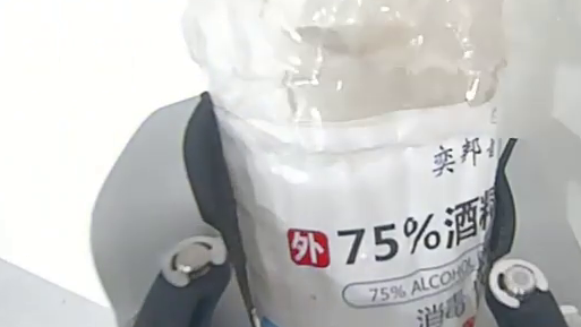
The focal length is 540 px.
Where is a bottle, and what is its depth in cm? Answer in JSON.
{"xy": [347, 36], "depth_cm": 8.3}
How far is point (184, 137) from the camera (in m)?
0.108
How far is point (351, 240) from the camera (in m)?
0.095
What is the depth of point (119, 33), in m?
0.178
